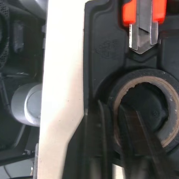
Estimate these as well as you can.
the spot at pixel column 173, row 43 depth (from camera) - 8.6 cm.
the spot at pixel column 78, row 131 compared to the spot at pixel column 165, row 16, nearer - The spot at pixel column 78, row 131.
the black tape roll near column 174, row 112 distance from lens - 8.0 cm.
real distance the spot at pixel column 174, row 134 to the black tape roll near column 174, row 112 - 1.3 cm.
